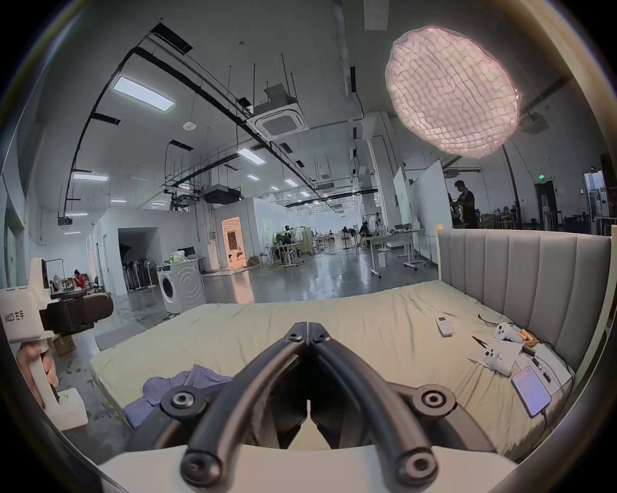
Input: I'm trying to figure out if the spot at pixel (229, 279) or the spot at pixel (282, 172) is closer to the camera. Which?
Output: the spot at pixel (229, 279)
Input: Tell me how far into the scene the spot at pixel (382, 154) sits, measured from the camera. Report lengths in meters. Round it.
Output: 5.6 m
Input: Please estimate how far the spot at pixel (418, 169) lies from the spot at pixel (382, 154). Report lengths in meters. Round it.
Output: 2.2 m
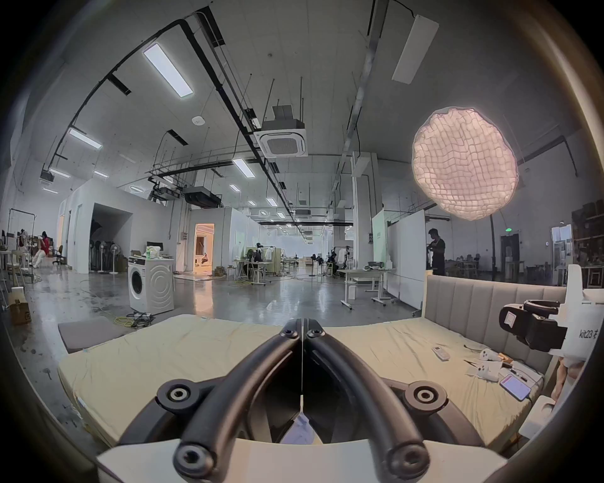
Input: I'm trying to figure out if the spot at pixel (402, 148) or the spot at pixel (191, 289) is closer to the camera. Which?
Output: the spot at pixel (191, 289)
Input: Tell me how far into the scene the spot at pixel (414, 228) sits, measured from the camera. Report lengths in meters. Round it.
Output: 2.9 m
Input: Please estimate how far the spot at pixel (203, 295) lies from the spot at pixel (325, 289). Report lengths in meters. Round it.
Output: 3.3 m
